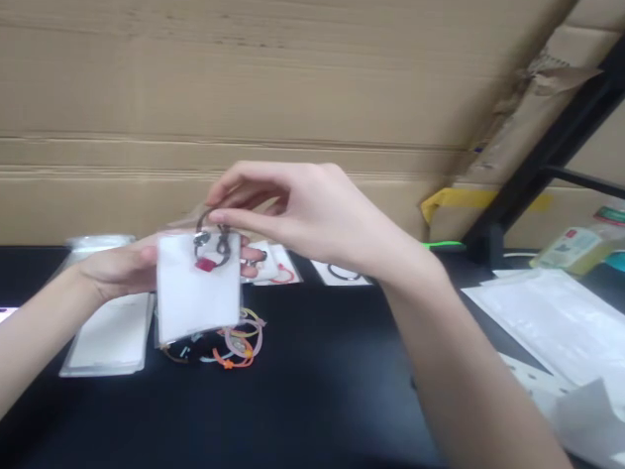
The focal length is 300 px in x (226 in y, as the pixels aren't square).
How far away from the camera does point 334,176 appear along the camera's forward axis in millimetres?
197

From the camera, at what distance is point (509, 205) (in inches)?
23.49

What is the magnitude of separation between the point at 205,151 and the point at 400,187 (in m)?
0.335

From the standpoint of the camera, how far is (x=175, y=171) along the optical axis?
40.5 cm

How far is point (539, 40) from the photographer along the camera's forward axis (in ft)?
1.387

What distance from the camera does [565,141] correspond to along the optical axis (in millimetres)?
517

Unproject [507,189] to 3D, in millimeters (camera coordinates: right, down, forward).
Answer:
(305, -102, 580)

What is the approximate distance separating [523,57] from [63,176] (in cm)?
65.3

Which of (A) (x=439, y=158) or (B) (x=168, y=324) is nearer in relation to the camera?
(B) (x=168, y=324)

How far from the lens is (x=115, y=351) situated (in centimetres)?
29.9

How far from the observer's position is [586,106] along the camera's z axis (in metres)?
0.481

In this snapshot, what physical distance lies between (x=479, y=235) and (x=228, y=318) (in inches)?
21.27

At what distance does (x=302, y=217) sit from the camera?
0.197 meters

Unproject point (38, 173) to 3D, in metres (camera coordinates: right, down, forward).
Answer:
(-0.381, -0.109, 0.339)

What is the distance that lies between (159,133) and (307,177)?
0.949ft

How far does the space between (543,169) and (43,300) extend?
0.689 m

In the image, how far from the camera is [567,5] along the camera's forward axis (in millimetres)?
392

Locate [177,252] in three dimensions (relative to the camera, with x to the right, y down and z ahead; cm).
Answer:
(-10.2, 1.9, 22.0)

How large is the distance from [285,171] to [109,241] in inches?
13.49
